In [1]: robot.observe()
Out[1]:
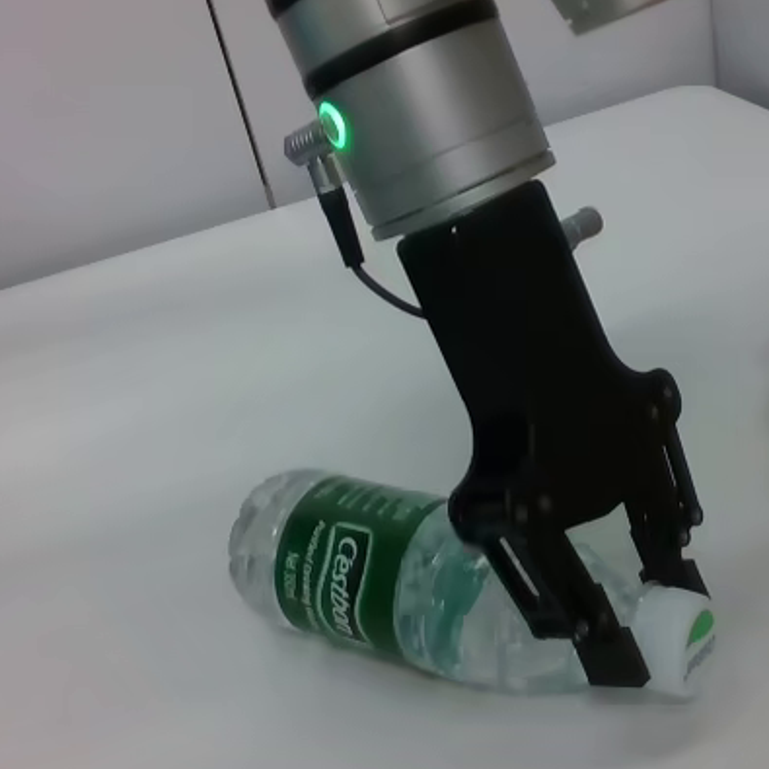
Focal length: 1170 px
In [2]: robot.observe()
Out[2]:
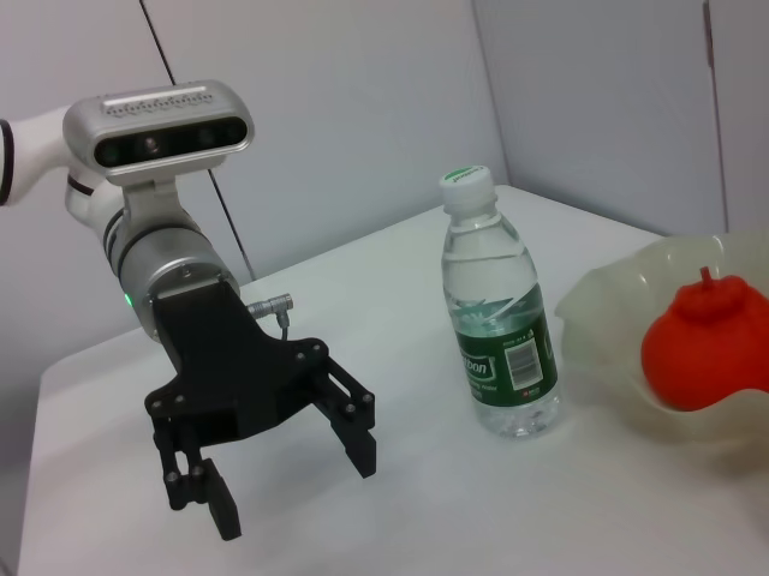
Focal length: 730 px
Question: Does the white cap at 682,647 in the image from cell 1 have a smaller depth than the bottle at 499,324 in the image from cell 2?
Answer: yes

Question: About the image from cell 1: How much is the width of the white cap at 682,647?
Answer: approx. 2.4 cm

